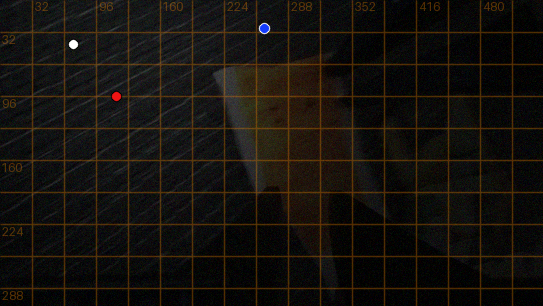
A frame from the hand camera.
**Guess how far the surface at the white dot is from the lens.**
I'd estimate 9.5 cm.

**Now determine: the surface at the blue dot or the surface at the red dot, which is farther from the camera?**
The farther one is the surface at the blue dot.

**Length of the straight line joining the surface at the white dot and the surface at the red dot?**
About 1.8 cm.

